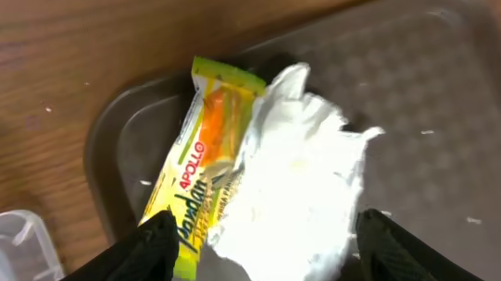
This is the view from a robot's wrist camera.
### Suppose the frame were flipped horizontally; would the crumpled white tissue seen at (291, 184) then be rightward of the snack wrapper seen at (203, 161)?
no

### Is it accurate to tell a viewer of this photo that the snack wrapper seen at (203, 161) sits on the right side of the crumpled white tissue seen at (291, 184)?
no

